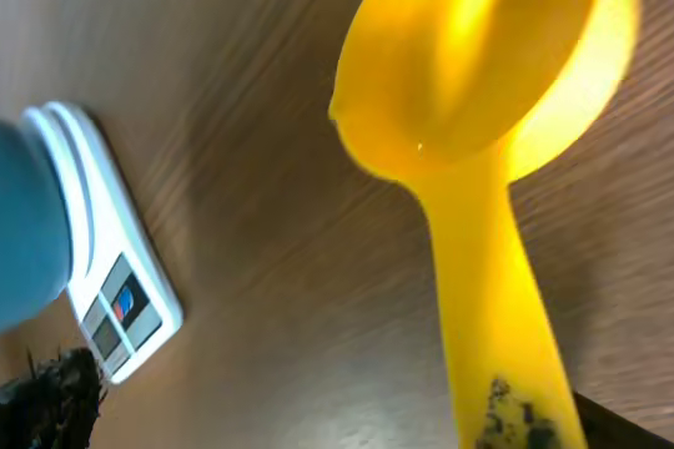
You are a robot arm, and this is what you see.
Need the left-right offset of the yellow scoop wrt the fingertips.
2.0 inches right

What forward distance along the gripper's pointing direction separates the fingertips from the yellow scoop?
about 1.9 inches

How far left/right must the TCP travel to sit in line with the scale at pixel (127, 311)?
4.8 inches left

What distance is the scale from the camera at?
about 11.4 inches

